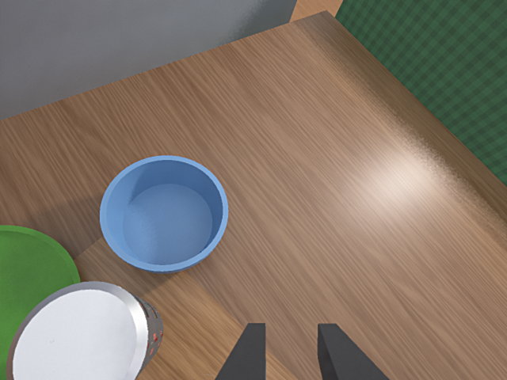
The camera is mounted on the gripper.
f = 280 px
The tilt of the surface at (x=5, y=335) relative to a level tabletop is 0 deg.
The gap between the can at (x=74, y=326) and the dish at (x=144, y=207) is 2.0 centimeters.
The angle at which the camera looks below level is 62 deg.
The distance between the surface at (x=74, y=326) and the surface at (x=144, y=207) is 16.2 centimeters.
